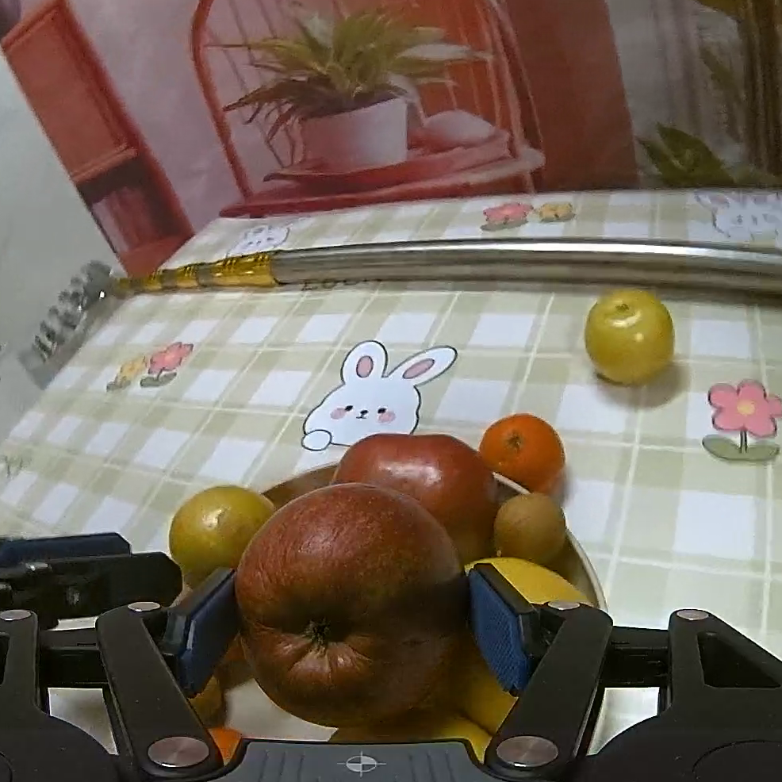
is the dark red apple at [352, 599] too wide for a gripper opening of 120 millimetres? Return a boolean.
false
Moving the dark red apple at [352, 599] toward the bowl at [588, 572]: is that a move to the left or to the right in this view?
right
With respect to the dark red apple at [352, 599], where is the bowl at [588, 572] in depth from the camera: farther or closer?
farther
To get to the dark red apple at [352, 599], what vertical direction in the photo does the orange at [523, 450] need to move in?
down
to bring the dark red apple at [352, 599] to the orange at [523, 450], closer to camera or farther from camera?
farther
